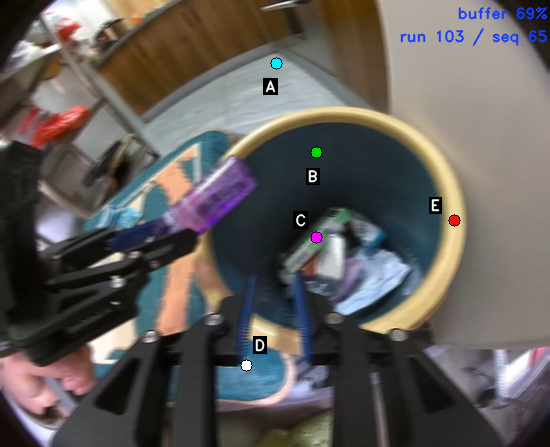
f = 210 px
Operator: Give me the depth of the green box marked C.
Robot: about 31.7cm
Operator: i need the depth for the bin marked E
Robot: about 11.8cm
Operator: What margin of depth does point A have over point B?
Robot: about 76.9cm
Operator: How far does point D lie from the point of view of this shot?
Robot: about 16.1cm
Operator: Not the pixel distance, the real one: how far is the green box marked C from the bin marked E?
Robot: about 21.3cm
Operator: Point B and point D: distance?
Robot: about 26.2cm
